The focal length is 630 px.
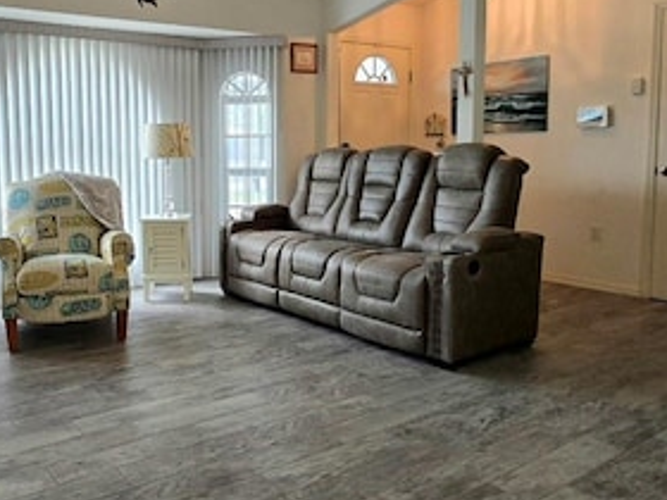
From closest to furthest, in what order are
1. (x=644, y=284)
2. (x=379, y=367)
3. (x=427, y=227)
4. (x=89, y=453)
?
1. (x=89, y=453)
2. (x=379, y=367)
3. (x=427, y=227)
4. (x=644, y=284)

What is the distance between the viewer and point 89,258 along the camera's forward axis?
381 cm

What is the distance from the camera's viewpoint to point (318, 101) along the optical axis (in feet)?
18.5

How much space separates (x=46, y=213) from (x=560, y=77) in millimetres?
4267

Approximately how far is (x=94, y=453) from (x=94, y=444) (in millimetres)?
78

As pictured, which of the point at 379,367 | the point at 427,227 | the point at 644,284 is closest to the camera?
the point at 379,367

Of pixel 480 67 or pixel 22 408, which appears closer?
pixel 22 408

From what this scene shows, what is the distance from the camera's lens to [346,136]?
630 cm

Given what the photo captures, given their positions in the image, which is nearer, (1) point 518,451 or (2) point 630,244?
(1) point 518,451

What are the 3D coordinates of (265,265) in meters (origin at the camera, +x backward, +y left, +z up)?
(-4.50, 0.51, -0.10)

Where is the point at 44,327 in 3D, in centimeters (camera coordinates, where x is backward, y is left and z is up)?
(-403, 196, -52)

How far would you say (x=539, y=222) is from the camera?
587 cm

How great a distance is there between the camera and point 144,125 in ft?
16.4

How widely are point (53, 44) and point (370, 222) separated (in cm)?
279

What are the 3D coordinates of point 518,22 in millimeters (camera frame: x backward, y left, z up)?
(-5696, -1587, 2031)

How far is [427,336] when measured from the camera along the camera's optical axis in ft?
11.6

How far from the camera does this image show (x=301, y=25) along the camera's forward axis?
5.41 meters

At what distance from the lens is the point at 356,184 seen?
15.6 feet

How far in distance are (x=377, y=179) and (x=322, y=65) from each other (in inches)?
61.3

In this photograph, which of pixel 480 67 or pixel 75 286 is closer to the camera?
pixel 75 286

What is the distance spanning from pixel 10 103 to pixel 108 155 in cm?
87

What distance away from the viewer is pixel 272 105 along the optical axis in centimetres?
539

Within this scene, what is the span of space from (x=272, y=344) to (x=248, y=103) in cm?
249
